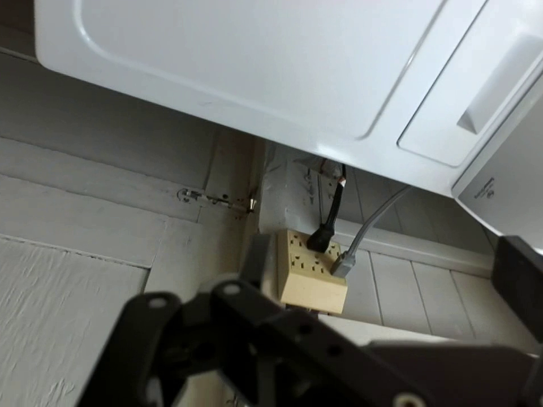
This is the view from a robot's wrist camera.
what depth is the blk plug at
In centimeters, please. Digits only. -> 54.3
How distant is point x=51, y=389 from the cream multi-outlet box at pixel x=313, y=289? In centimeters, please. Digits only. -> 29.3
Find a gray plug. Give the pixel, then the depth in centimeters. -> x=343, y=264, 52.0 centimetres
